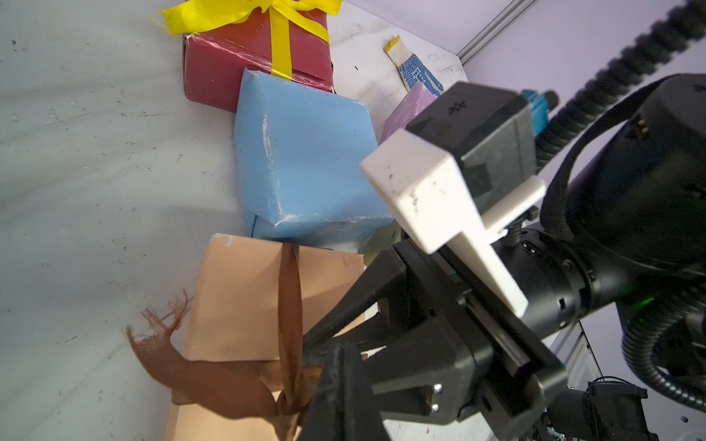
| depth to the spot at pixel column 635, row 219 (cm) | 10.7 |
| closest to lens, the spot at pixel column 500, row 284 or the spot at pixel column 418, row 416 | spot at pixel column 500, row 284 |
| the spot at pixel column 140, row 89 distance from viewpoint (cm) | 22.9 |
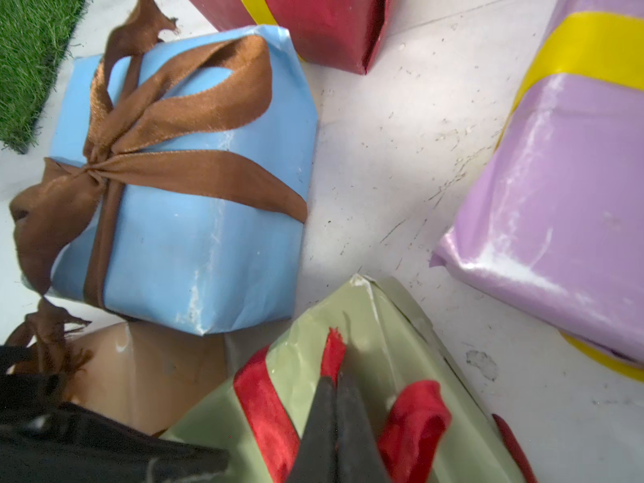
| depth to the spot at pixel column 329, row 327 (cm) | 10.3 |
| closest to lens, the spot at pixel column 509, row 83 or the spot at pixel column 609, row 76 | spot at pixel column 609, row 76 |
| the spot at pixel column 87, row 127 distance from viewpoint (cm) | 15.1 |
